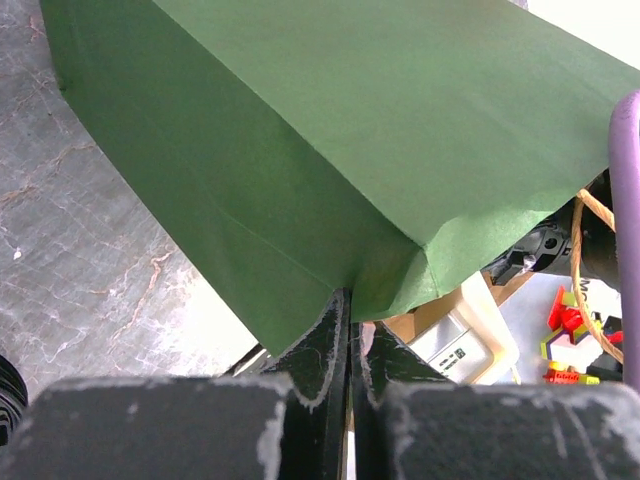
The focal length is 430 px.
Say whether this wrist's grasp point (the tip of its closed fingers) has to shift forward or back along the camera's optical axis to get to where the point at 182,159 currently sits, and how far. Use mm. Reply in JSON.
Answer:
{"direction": "forward", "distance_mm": 45}

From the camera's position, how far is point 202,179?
18.7cm

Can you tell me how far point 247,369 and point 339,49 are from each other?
0.289 meters

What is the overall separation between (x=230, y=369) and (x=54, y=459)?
14.03 inches

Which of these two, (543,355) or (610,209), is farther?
(543,355)

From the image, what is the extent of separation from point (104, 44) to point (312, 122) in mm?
133

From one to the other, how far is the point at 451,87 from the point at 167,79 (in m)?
0.111

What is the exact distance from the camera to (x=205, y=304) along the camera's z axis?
35.1 cm

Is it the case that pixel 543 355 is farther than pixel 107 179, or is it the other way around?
pixel 543 355

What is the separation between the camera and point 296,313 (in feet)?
0.552

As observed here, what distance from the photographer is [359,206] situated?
12.1cm

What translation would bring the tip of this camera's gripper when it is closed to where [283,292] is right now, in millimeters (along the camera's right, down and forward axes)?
(-25, 1, 21)

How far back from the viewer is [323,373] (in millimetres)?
77

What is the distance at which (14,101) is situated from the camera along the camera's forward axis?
10.49 inches

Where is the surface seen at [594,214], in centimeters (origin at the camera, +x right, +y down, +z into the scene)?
(11.6, -1.1, 17.2)

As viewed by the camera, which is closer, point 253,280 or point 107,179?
point 253,280

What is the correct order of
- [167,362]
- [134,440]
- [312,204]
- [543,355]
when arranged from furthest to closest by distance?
[543,355]
[167,362]
[312,204]
[134,440]

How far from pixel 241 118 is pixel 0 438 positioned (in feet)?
0.669

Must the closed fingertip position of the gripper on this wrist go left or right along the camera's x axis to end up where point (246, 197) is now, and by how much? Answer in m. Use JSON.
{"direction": "left", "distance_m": 0.038}

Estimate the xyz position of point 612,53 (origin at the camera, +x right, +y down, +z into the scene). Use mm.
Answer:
(454, -290, 631)

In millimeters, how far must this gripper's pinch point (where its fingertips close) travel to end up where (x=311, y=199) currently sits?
36

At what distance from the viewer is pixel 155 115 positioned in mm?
197

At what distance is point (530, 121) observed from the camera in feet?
0.508

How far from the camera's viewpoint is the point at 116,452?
0.032 meters

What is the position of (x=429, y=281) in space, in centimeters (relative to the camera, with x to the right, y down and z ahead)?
(3.1, 1.2, 12.1)

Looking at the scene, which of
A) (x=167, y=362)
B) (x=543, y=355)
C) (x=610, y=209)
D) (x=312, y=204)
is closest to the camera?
(x=312, y=204)

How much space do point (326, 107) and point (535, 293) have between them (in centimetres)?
71.6
